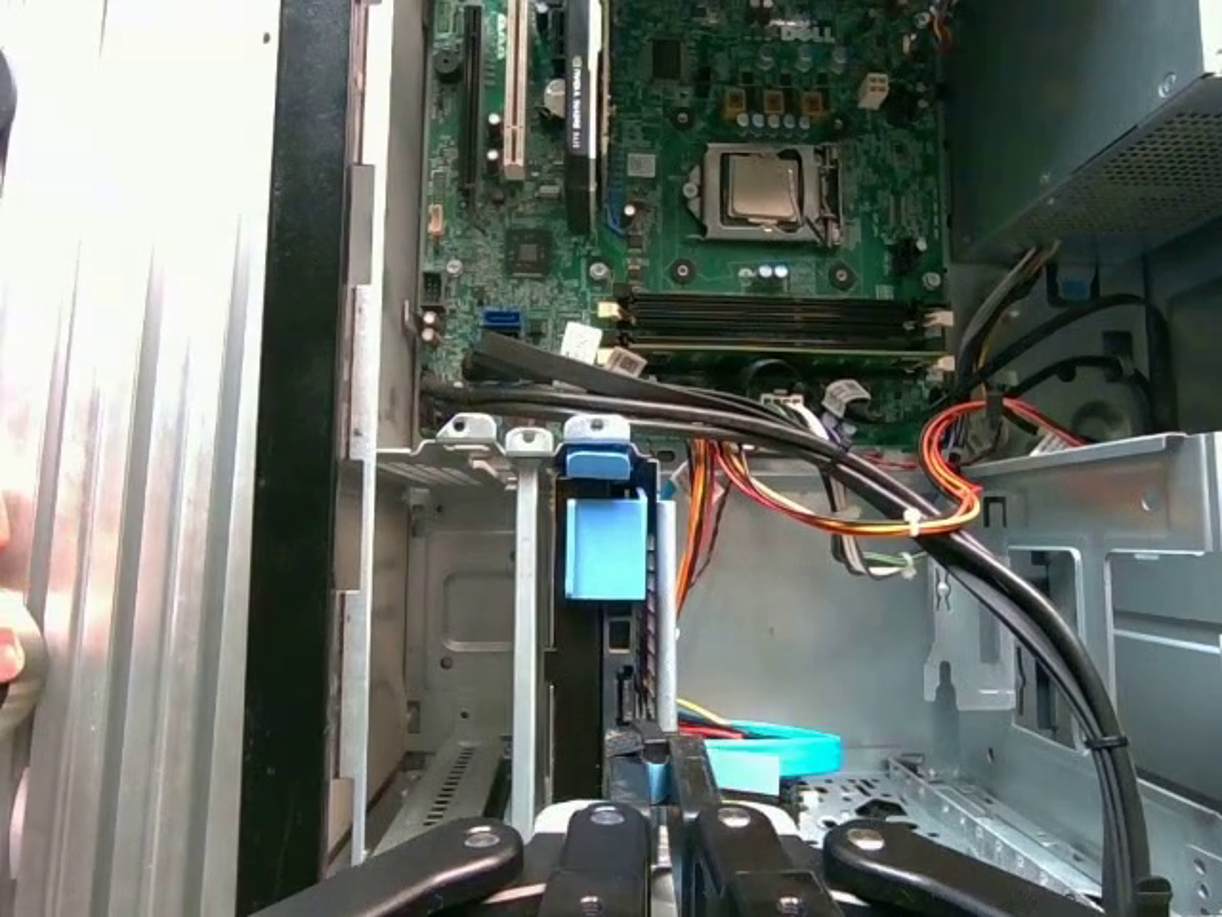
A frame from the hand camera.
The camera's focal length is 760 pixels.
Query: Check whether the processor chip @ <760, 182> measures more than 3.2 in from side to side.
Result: Nope.
